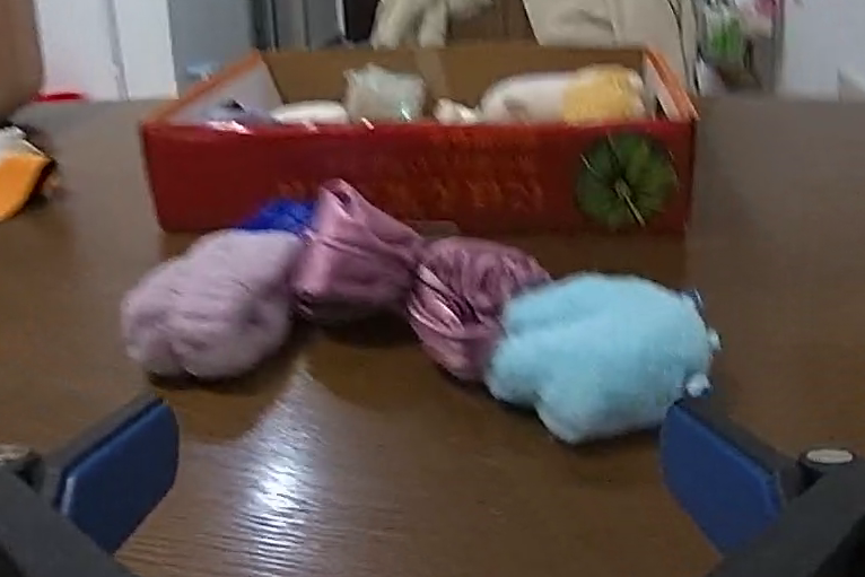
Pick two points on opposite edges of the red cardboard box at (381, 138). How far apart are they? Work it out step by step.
Actual span ≈ 32.5 cm
Edge pixels: (141, 138), (693, 138)
Span in the image = 693 - 141 = 552 px
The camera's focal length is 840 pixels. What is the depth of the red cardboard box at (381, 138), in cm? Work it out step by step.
Distance from the camera = focal length * actual span / span in the image = 840 * 32.5 / 552 = 49.5 cm
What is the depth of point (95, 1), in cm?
294.3
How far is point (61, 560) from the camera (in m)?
0.068
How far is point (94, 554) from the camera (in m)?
0.071
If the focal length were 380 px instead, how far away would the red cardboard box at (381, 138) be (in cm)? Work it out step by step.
Distance from the camera = focal length * actual span / span in the image = 380 * 32.5 / 552 = 22.4 cm
